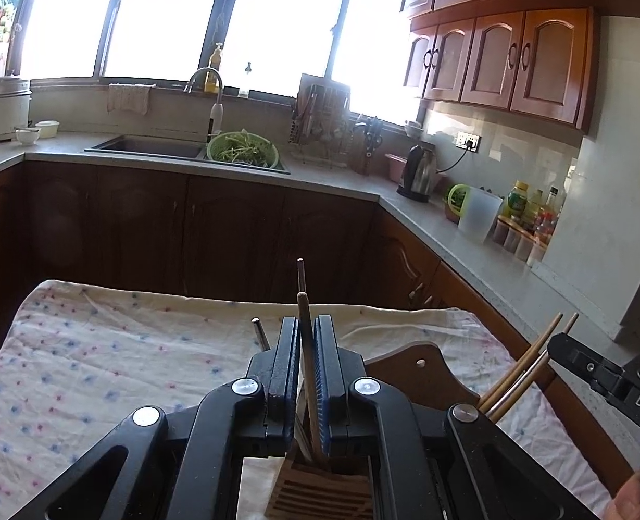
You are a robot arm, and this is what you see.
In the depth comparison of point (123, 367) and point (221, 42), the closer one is point (123, 367).
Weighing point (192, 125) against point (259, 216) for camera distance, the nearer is point (259, 216).
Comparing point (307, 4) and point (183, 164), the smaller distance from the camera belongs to point (183, 164).
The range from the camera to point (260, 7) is 1.3 meters.
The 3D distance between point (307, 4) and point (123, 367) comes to 1.9 meters.
